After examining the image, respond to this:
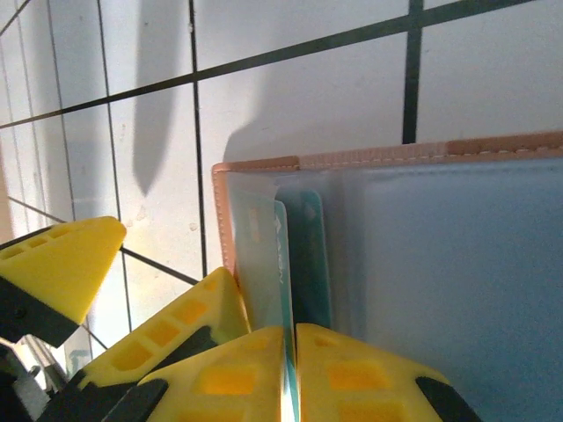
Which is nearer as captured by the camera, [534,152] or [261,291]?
[534,152]

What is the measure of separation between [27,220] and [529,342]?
1.748ft

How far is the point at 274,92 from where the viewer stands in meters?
0.12

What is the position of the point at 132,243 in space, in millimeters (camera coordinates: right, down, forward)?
(-98, 19, 228)

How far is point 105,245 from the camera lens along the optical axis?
0.20 m

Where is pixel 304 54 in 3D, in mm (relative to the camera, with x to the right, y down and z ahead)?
(8, -52, 112)

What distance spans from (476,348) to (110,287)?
25.9cm

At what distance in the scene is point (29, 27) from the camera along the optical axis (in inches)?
12.48

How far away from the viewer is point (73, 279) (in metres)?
0.19

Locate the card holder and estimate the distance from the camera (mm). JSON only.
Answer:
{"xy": [377, 156], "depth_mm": 99}

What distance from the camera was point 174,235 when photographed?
0.19 metres

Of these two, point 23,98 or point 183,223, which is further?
point 23,98

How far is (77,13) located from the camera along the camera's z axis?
0.772 ft

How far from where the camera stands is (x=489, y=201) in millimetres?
77

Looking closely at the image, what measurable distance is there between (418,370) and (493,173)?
0.04m

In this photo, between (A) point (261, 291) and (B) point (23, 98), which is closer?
(A) point (261, 291)

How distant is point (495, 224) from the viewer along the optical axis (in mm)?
77
